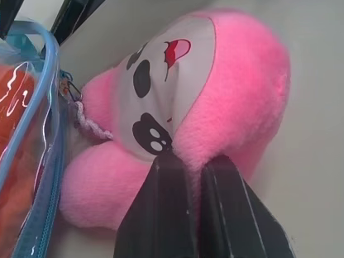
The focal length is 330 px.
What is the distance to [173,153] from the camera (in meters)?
0.085

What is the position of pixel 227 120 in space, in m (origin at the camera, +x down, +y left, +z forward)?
(-0.002, -0.015, 0.087)

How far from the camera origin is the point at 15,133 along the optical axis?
0.124 metres

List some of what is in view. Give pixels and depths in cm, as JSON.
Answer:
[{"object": "pink toy", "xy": [191, 112], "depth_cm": 8.9}]

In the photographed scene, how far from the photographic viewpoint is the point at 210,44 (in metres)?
0.102

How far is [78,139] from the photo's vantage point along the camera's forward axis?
156 millimetres

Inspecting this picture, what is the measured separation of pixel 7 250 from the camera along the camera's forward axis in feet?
0.365

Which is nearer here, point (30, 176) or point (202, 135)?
point (202, 135)

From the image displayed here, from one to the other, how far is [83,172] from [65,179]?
0.41 inches

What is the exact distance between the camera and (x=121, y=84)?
0.442 feet

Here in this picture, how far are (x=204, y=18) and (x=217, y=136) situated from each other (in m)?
0.050

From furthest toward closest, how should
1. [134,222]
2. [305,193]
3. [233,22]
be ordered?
[305,193] → [233,22] → [134,222]

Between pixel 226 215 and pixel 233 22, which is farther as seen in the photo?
pixel 233 22

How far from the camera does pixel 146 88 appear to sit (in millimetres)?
118

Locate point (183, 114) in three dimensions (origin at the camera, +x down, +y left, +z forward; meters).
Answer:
(-0.004, -0.003, 0.090)

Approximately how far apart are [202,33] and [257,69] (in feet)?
0.073

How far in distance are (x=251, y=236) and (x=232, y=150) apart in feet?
0.098

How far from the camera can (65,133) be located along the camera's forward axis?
6.06 inches
